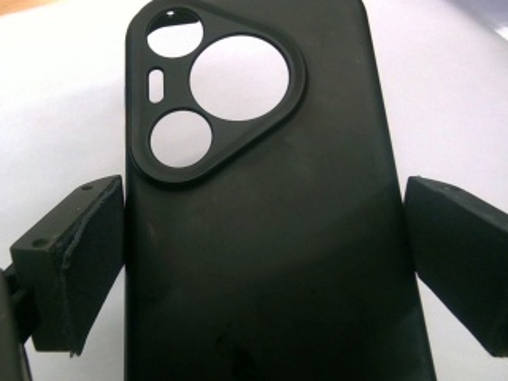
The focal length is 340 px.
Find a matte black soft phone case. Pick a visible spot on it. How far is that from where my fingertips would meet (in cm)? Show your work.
Where the fingertips would meet: at (258, 210), depth ~ 11.2 cm
Matte black soft phone case: at (272, 294), depth ~ 7.9 cm
Forward = object depth - fingertip depth = 7.9 - 11.2 = -3.3 cm
Right of the fingertips ~ 0.0 cm
Down from the fingertips ~ 1.7 cm
Total distance = sqrt(forward**2 + right**2 + down**2) = sqrt((-3.3)**2 + 0.0**2 + 1.7**2) = 3.7 cm
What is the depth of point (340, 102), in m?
0.09
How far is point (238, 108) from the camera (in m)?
0.20
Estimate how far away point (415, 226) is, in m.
0.09
